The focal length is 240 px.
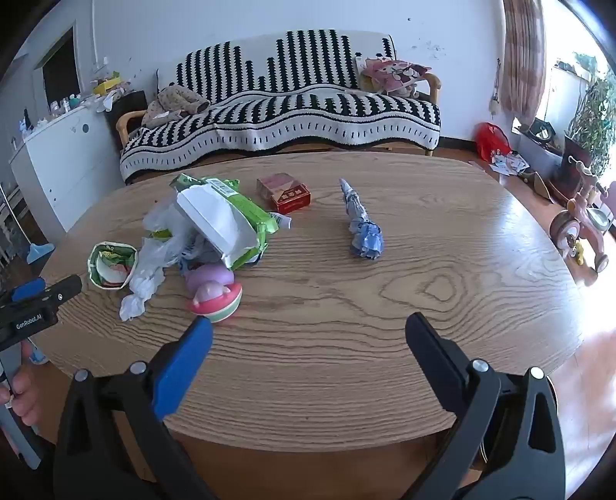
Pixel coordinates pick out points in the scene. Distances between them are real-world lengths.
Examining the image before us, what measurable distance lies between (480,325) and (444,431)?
12.3 centimetres

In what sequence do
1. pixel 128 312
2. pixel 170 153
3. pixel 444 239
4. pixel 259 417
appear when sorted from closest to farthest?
pixel 259 417 → pixel 128 312 → pixel 444 239 → pixel 170 153

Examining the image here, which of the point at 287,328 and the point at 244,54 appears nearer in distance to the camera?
the point at 287,328

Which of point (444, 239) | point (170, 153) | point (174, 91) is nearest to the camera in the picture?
point (444, 239)

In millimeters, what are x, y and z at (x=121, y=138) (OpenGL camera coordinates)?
(-1047, 635, -880)

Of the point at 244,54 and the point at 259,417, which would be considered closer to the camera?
the point at 259,417

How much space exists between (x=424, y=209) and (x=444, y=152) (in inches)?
71.64

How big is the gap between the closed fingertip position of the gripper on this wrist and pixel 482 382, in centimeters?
9.5

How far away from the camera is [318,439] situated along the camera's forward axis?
0.148 metres

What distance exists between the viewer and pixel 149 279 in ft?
0.837

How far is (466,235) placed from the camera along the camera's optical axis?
30.2 cm

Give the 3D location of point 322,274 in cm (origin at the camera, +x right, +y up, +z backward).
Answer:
(1.5, -2.6, -27.1)

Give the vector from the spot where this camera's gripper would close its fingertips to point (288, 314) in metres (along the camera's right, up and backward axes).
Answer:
(-0.023, -0.027, -0.108)

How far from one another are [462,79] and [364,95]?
1.298 meters

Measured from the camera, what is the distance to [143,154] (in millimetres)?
903

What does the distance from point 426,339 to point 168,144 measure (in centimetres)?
122.1

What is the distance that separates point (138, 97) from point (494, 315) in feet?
7.042

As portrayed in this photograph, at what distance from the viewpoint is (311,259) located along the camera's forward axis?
0.951ft

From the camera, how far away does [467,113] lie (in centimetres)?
148.0

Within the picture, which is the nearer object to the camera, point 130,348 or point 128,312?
point 130,348

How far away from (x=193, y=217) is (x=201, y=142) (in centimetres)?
91.5

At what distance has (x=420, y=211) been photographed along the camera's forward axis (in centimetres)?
34.5

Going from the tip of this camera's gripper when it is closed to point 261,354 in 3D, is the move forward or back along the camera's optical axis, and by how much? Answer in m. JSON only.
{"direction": "forward", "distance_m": 0.078}

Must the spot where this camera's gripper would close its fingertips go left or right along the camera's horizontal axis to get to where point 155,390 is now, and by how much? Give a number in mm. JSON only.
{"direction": "left", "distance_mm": 51}

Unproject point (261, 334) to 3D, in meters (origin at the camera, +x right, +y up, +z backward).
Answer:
(-0.048, -0.082, -0.222)

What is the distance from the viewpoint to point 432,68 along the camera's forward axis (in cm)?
124.5

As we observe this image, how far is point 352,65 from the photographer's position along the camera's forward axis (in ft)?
3.707
